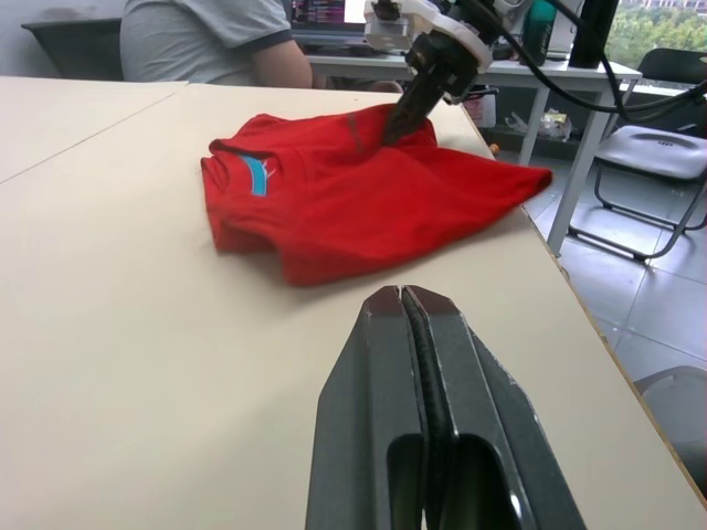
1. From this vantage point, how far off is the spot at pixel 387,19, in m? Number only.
0.380
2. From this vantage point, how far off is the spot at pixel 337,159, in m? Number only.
0.339
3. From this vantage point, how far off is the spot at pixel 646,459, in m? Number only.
0.146
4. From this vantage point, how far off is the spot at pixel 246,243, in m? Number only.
0.250
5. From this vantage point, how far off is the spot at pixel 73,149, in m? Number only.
0.409
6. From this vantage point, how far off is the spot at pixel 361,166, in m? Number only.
0.332
